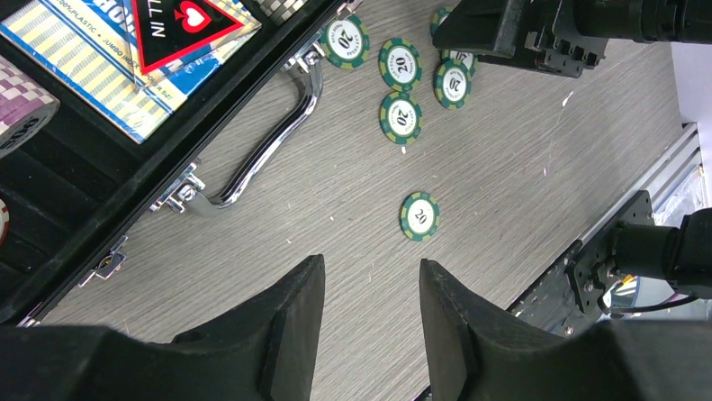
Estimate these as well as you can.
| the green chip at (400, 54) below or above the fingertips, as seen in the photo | above |
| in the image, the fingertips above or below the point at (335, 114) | below |
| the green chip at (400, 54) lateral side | right |
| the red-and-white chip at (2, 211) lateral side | left |
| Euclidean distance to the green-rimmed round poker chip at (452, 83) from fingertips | 0.229 m |
